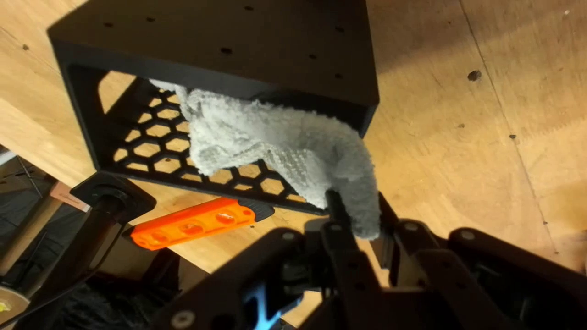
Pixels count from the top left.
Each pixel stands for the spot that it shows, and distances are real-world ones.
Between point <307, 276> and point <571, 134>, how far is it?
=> Somewhere around 296 millimetres.
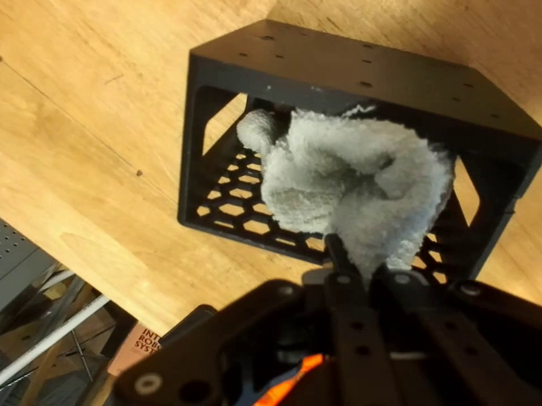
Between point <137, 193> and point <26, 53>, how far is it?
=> Somewhere around 132 millimetres.
